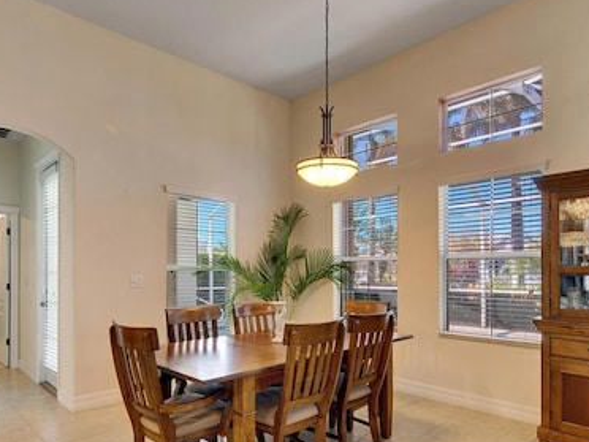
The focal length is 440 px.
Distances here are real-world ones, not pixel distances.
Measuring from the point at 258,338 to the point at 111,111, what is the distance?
8.85ft

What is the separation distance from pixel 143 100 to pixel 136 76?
0.23 meters

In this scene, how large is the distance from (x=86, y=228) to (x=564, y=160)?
166 inches

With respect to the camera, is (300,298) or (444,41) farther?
(300,298)

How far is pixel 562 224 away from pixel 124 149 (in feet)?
12.8

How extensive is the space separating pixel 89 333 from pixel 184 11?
3.07 meters

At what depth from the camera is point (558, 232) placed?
3.27 meters

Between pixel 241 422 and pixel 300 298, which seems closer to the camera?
pixel 241 422

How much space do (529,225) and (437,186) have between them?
930 mm

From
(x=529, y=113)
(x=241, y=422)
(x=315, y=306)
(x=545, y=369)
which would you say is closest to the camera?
(x=241, y=422)

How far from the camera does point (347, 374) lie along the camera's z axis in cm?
282

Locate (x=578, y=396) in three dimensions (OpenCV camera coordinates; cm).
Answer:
(200, 125, 301)

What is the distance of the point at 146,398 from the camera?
7.32 feet

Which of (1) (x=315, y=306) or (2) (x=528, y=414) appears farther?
(1) (x=315, y=306)

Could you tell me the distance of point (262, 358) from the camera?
99.8 inches

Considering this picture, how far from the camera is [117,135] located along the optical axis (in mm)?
4368

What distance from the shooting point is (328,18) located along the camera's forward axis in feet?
13.9

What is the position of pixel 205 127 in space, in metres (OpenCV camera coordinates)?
(-1.04, -1.05, 5.12)

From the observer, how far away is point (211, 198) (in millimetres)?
5132

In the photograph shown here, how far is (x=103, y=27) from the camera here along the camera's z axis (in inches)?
171

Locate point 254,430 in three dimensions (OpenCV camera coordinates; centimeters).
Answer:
(-22, 115, 227)

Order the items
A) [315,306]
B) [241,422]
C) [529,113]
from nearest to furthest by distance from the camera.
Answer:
[241,422] < [529,113] < [315,306]

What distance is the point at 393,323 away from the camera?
3081 mm
